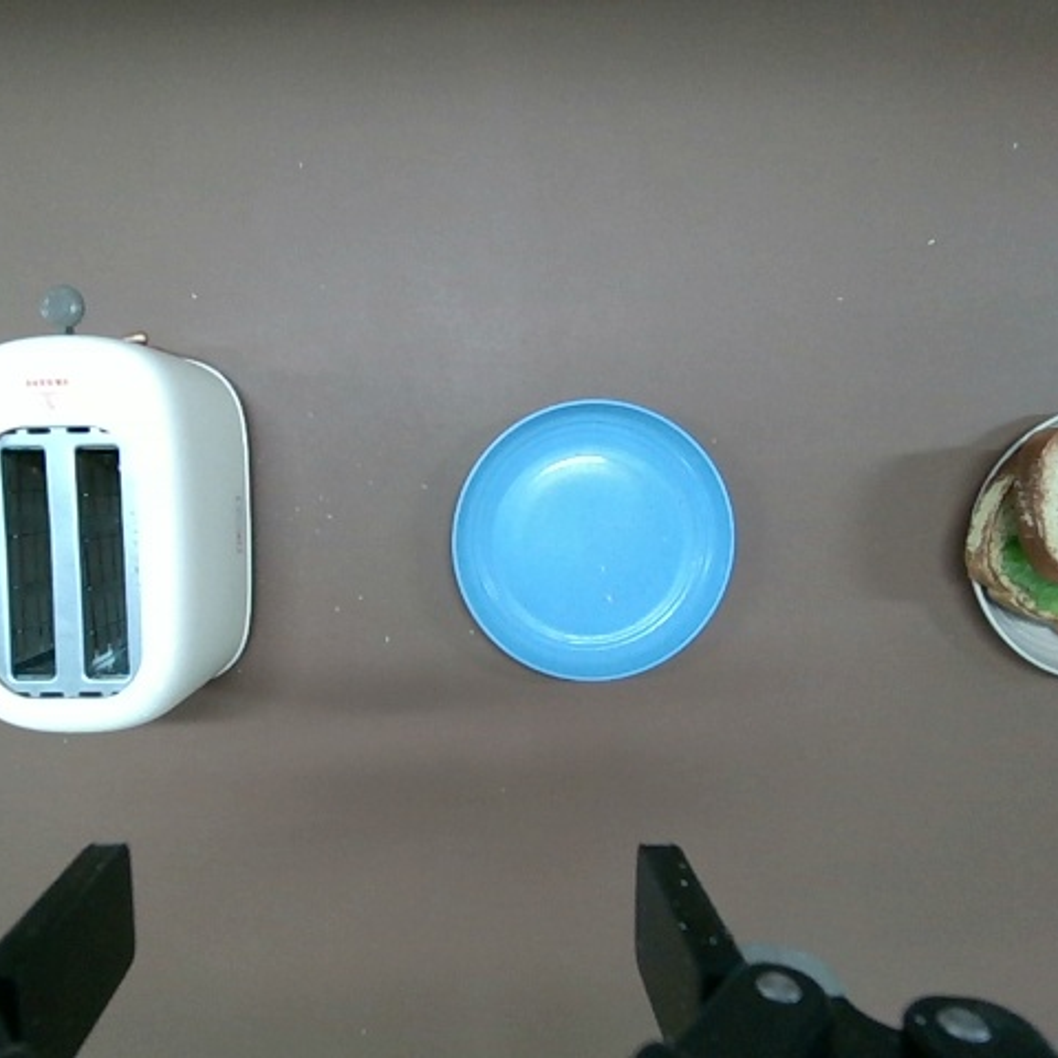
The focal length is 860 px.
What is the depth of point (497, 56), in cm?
59.8
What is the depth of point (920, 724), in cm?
63.4
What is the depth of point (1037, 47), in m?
0.592
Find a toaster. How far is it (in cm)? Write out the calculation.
Position in the image: (93, 574)
Edge pixels: (83, 336), (83, 730)
Size in the image = 730 − 336 = 394 px
Real size ≈ 21.7 cm
Depth = focal length × real size ÷ size in the image = 860 × 21.7 ÷ 394 = 47.4 cm
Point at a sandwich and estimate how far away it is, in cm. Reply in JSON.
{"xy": [1054, 527], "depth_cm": 53.7}
